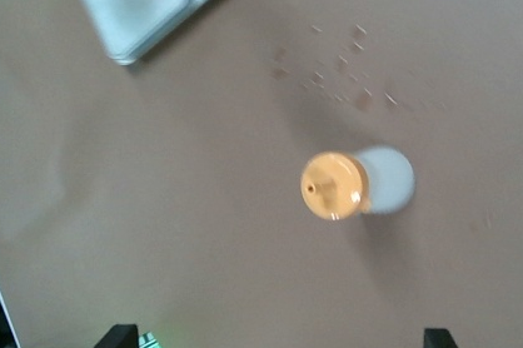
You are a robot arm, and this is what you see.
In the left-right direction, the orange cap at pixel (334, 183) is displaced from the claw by 1.1in right.
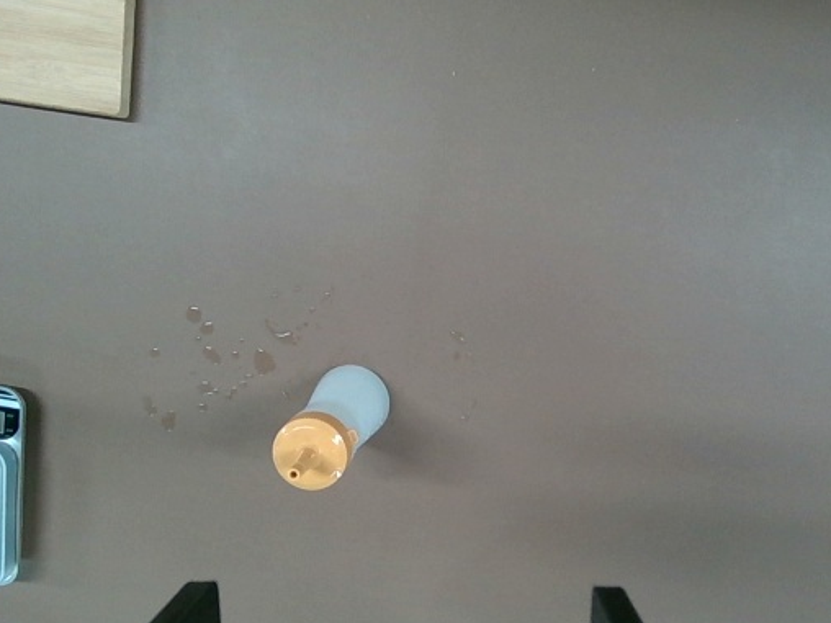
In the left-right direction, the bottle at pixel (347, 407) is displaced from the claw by 2.7in left.
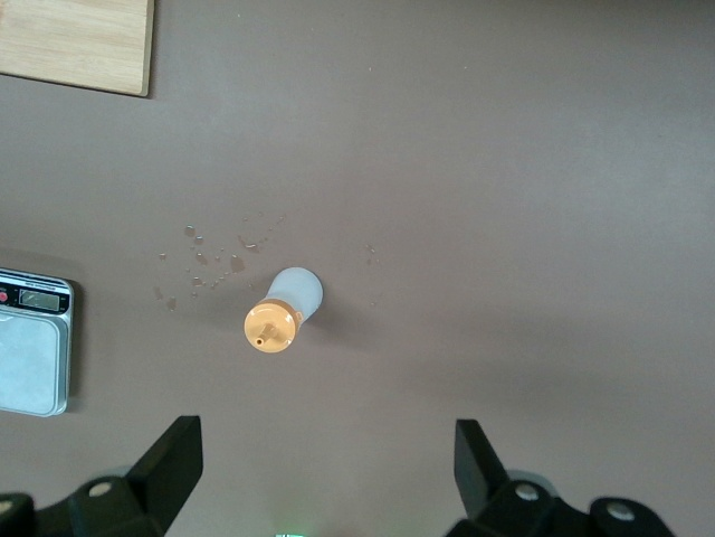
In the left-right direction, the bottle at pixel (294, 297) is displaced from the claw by 2.4in left.
